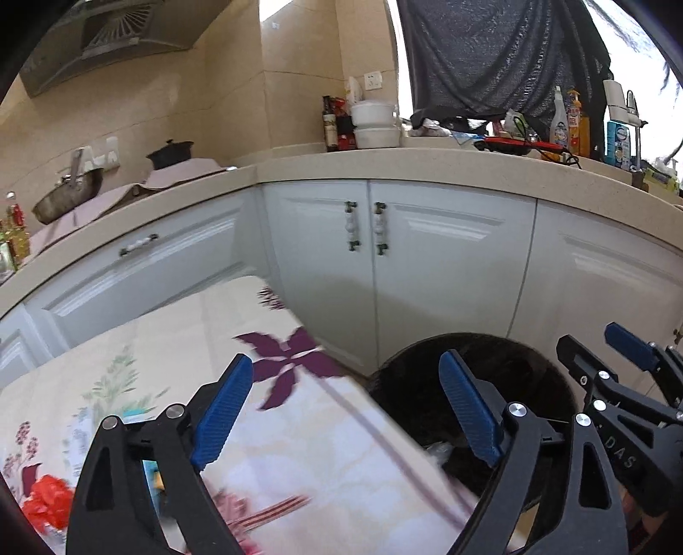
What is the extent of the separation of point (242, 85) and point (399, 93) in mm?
640

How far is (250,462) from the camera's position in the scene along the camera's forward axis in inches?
6.04

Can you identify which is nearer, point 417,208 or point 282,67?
point 417,208

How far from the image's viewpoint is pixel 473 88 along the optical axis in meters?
0.696

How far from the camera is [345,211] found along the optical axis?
593mm

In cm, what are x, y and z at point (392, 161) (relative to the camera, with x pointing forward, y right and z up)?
(44.2, 8.8, 23.3)

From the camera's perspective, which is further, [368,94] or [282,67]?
[368,94]

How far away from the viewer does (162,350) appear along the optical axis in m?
0.269

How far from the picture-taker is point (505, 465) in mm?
46

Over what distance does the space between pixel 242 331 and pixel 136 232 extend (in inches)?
18.78

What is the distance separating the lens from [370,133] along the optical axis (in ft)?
2.789

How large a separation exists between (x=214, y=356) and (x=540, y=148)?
2.618 ft

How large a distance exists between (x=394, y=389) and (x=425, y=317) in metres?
0.303

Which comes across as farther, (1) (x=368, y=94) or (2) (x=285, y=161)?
(1) (x=368, y=94)

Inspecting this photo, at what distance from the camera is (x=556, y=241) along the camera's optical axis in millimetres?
329

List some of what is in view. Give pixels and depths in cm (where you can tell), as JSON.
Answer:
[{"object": "flowered tablecloth", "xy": [179, 341], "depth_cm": 28.4}, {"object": "bin", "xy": [512, 354], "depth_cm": 31.6}, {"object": "wok", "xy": [68, 197]}, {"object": "range hood", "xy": [119, 38]}]

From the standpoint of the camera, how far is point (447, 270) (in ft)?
1.646

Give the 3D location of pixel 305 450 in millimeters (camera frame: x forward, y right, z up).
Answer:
(163, -29, -120)
